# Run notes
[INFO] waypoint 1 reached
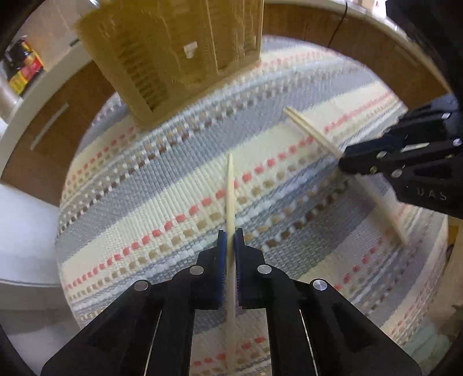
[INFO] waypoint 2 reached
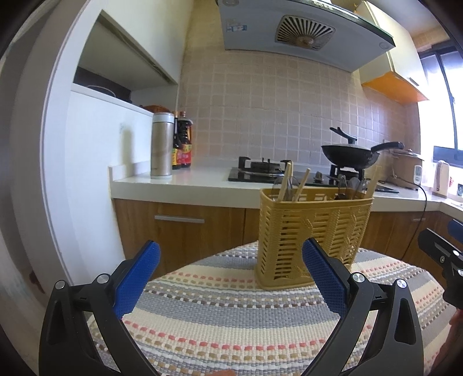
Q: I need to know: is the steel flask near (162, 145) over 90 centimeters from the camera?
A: no
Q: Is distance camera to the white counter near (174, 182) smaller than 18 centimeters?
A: no
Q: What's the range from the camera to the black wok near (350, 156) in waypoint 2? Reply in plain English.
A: The depth is 62.5 centimeters.
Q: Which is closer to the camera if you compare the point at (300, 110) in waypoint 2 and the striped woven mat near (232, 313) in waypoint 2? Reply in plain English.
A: Looks like the striped woven mat near (232, 313) in waypoint 2.
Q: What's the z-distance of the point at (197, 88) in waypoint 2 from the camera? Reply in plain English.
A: About 91.1 centimeters from the camera.
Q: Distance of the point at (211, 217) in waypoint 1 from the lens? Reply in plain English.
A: Around 14.0 centimeters.
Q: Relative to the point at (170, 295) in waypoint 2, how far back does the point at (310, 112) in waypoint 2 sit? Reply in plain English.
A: That's about 70.2 centimeters.
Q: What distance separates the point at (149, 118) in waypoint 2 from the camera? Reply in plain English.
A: Depth: 63.8 centimeters.
